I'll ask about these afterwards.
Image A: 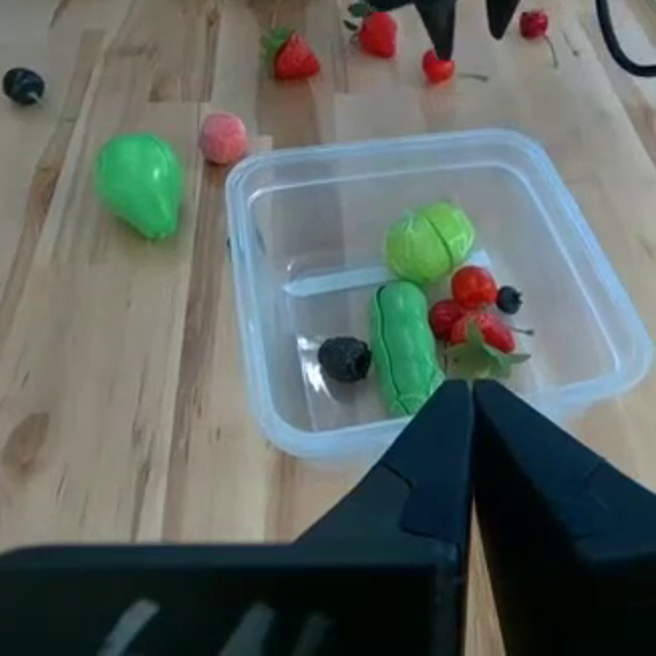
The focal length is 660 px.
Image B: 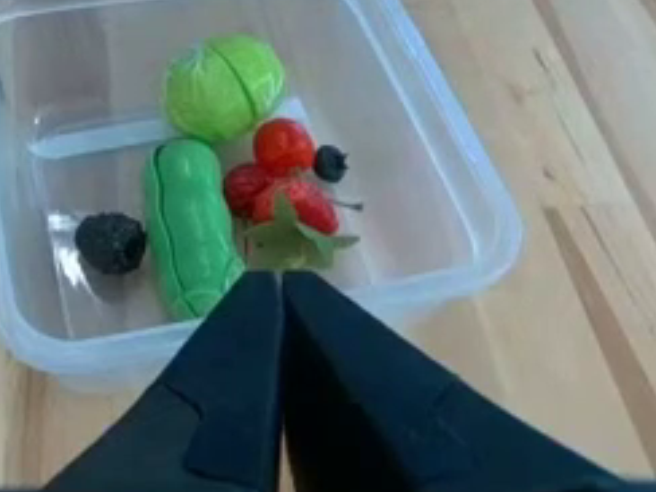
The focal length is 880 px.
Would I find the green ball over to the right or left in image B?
Left.

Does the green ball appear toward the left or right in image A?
Right.

